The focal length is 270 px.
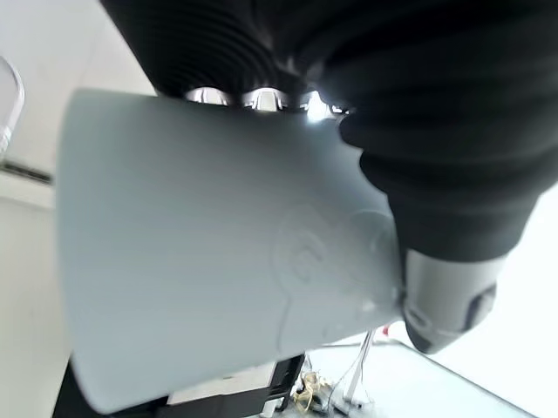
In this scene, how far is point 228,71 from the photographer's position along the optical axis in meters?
0.07

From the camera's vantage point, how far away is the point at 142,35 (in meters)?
0.06

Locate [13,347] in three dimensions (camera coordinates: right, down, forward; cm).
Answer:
(-62.1, 27.9, 61.1)

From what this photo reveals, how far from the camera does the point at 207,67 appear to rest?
0.07 meters

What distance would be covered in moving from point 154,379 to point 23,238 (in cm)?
72.8

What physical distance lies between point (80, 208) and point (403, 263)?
87 mm

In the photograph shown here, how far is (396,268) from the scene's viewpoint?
3.46 inches

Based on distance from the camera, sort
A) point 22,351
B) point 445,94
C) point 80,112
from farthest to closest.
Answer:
1. point 22,351
2. point 80,112
3. point 445,94

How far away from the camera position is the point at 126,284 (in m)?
0.06

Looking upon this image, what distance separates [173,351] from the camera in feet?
0.23

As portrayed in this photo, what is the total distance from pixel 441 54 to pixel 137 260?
0.07 metres

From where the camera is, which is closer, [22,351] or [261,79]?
[261,79]

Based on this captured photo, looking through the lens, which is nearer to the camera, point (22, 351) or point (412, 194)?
point (412, 194)

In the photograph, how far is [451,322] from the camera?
3.20 inches

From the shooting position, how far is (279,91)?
0.09m

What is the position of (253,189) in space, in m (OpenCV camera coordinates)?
(-0.009, -0.010, 0.074)

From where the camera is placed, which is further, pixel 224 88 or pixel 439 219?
pixel 224 88

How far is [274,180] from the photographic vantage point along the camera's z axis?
0.08 meters

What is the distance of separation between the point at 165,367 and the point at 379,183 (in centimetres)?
7.4

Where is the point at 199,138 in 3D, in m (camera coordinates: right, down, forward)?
(-0.023, -0.024, 0.074)

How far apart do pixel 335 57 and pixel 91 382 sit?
92 millimetres

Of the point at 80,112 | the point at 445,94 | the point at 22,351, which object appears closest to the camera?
the point at 445,94

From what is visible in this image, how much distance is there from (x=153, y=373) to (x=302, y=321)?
0.04 metres
